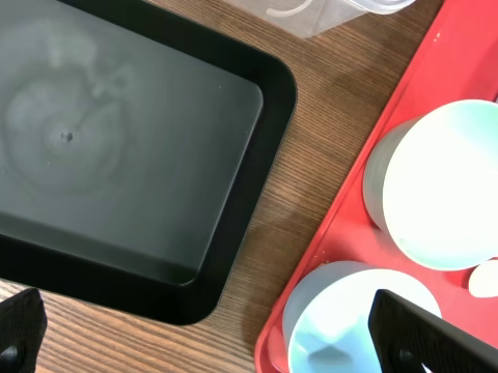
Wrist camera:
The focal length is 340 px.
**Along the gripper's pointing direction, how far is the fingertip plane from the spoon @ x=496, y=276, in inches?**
6.2 inches

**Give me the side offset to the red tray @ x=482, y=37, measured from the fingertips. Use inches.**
8.5 inches to the right

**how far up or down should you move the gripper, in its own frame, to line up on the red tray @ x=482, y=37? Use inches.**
2.5 inches up

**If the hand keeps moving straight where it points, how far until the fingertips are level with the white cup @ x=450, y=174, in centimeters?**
18.0 centimeters

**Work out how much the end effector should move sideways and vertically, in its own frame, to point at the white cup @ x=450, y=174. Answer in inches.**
7.8 inches to the right and 1.5 inches down

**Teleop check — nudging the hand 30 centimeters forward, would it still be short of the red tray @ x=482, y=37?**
No

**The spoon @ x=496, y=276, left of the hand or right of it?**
Right

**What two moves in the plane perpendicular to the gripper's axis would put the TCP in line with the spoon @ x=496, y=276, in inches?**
9.9 inches to the right and 5.0 inches down

